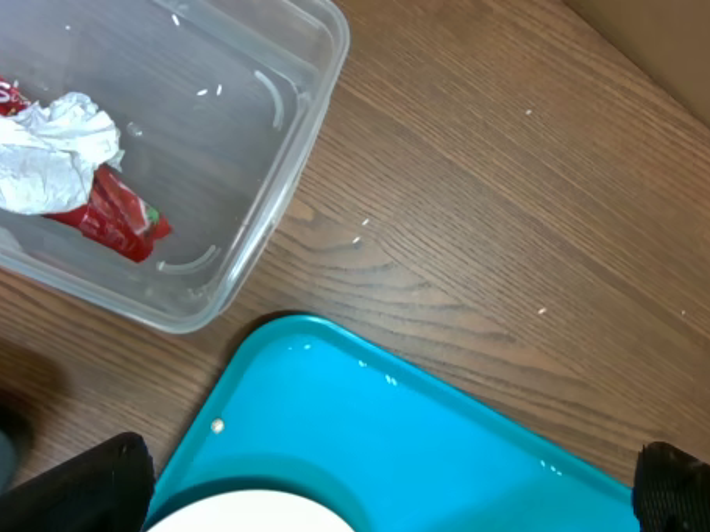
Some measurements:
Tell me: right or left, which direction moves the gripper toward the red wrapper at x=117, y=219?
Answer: left
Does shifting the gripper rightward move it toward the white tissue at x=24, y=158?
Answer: No
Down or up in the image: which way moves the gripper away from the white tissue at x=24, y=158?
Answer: down
